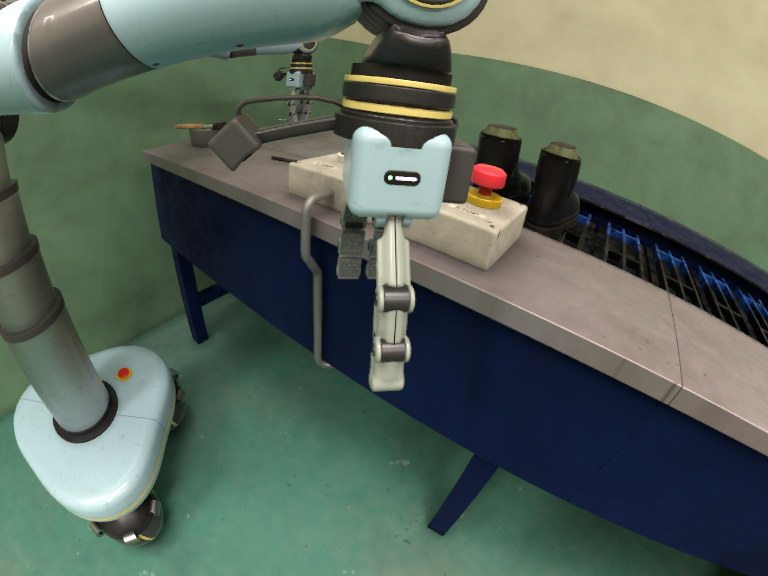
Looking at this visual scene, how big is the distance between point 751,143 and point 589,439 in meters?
1.488

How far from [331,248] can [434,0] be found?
428mm

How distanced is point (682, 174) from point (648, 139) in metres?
0.205

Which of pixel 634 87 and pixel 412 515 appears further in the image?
pixel 634 87

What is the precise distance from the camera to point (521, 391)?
429 millimetres

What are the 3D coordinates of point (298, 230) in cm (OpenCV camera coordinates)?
(-13.8, -9.3, 56.3)

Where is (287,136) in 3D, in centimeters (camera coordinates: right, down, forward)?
(-5.3, -8.4, 18.1)

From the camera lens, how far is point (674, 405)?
0.282m

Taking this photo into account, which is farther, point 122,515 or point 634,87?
point 634,87

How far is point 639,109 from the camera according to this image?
41.96 inches

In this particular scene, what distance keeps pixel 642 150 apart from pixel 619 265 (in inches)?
36.17

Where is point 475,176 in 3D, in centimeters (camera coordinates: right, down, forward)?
(11.8, -14.4, 43.6)

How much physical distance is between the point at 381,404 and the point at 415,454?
20.9cm

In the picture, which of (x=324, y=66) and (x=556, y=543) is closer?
(x=556, y=543)

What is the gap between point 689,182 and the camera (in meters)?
1.048

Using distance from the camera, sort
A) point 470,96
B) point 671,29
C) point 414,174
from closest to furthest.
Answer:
point 414,174 → point 671,29 → point 470,96

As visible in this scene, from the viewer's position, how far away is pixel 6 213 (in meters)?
0.332

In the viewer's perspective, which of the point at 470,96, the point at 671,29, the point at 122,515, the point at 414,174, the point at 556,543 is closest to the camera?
the point at 414,174

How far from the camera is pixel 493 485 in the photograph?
885 millimetres

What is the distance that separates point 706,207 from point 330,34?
5.389 ft

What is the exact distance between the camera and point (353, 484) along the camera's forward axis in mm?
861

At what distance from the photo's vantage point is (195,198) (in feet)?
2.459

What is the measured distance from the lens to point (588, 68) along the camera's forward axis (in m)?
1.121
